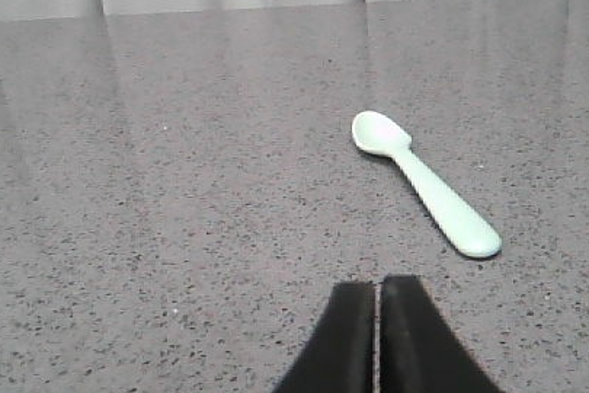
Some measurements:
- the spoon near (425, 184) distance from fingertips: 25.5 cm
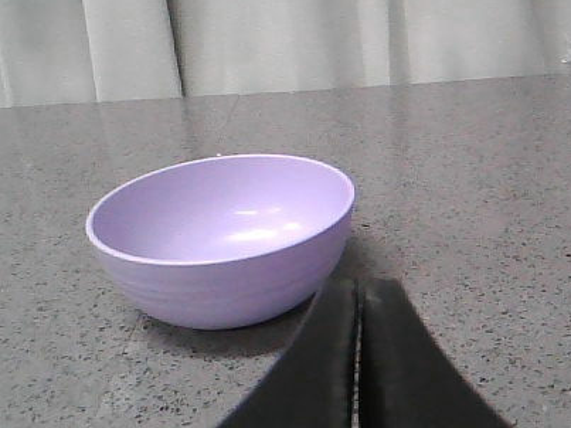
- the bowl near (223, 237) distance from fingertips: 29.6 cm
